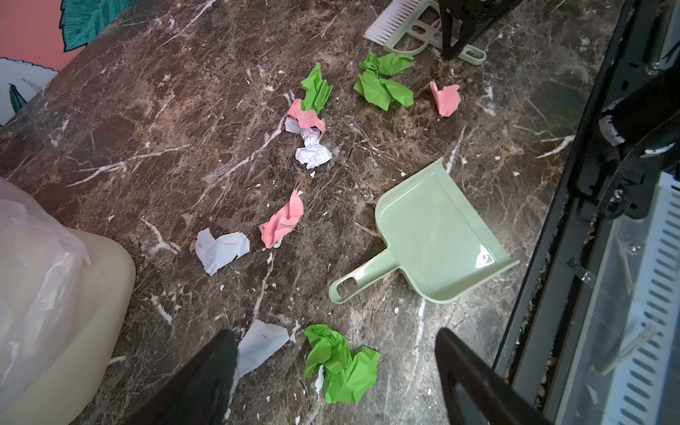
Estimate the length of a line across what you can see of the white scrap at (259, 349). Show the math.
Real span ≈ 3.4 cm
Opposite edges: (245, 333), (267, 358)
Apparent span = sqrt((267 - 245)^2 + (358 - 333)^2) = 33 px
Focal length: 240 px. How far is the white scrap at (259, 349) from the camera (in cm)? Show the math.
Distance = focal length * real span / apparent span = 240 * 3.4 / 33 = 24.7 cm
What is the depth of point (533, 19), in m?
0.345
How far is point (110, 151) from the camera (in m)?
0.332
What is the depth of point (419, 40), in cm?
35.0
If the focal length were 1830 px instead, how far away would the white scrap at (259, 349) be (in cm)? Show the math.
Distance = focal length * real span / apparent span = 1830 * 3.4 / 33 = 188.5 cm
